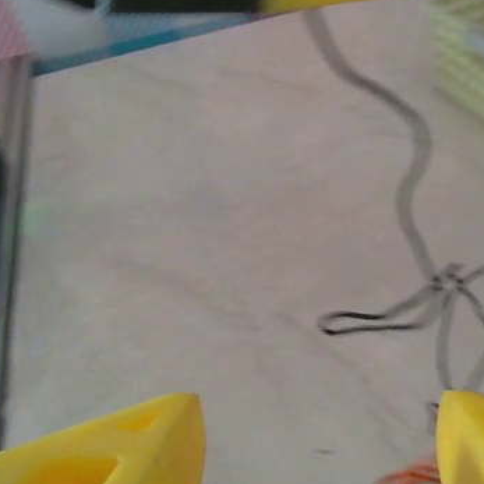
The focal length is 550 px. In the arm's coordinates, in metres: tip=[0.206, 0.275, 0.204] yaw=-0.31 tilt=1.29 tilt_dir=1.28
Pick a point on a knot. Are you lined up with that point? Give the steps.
Knot: at (451, 283)
Spot straight below the gripper: below the picture
Gap right in the picture ≈ 0.072 m
Gap up in the picture ≈ 0.184 m
Picture right, in the arm's axes = (cos(yaw), sin(yaw)) = (cos(-0.31), sin(-0.31)) = (0.952, -0.305)
Picture up, in the arm's axes = (-sin(yaw), cos(yaw)) = (0.305, 0.952)
Move = gap right · picture right + gap up · picture up = 0.072 · (0.952, -0.305) + 0.184 · (0.305, 0.952) = (0.125, 0.153) m
New position = tip + move = (0.206, 0.275) + (0.125, 0.153) = (0.331, 0.428) m
Length of the move = √(0.125² + 0.153²) = 0.198 m
Lined up (within 0.02 m)? 0.198 ≥ 0.02, so no
